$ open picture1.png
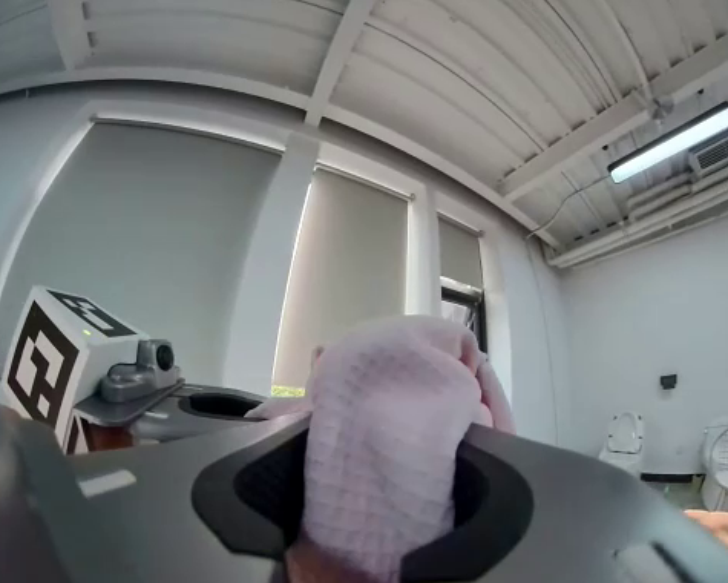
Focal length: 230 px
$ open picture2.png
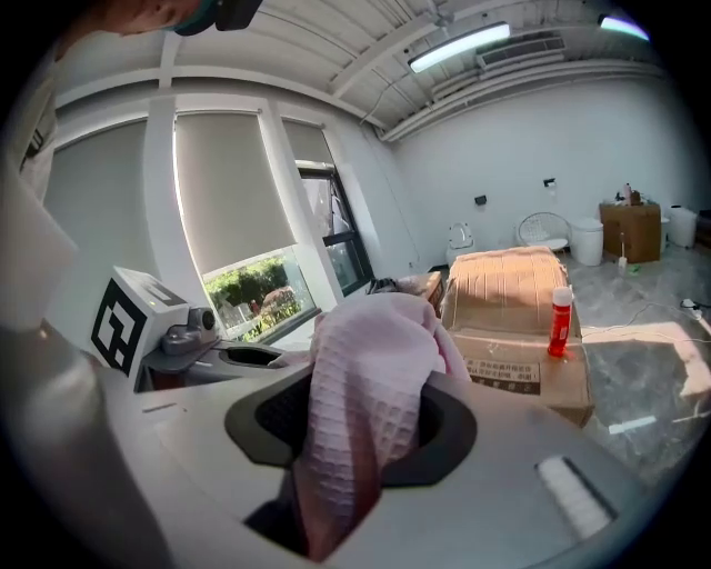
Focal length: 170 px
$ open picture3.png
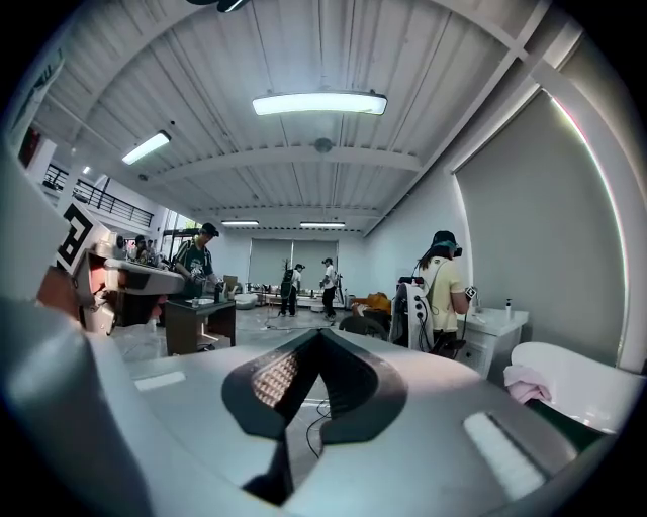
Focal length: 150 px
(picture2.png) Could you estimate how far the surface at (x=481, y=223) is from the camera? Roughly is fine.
about 2.3 metres
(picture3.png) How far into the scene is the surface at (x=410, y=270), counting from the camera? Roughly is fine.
about 2.5 metres
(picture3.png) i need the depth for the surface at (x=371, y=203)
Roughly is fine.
about 3.4 metres
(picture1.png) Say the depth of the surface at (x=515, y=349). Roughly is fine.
about 1.7 metres
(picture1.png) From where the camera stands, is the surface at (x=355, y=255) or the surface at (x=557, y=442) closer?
the surface at (x=355, y=255)
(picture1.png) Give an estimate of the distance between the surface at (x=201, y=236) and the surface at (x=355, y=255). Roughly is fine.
about 0.9 metres
